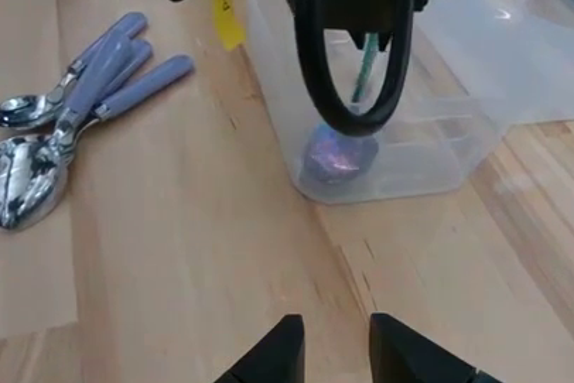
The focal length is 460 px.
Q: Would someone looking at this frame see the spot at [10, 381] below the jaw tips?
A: yes
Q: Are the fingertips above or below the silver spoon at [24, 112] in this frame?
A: below
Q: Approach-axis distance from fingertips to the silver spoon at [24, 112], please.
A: ~20 cm
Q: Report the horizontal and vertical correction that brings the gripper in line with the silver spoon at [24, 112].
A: 18 cm to the left, then 4 cm up
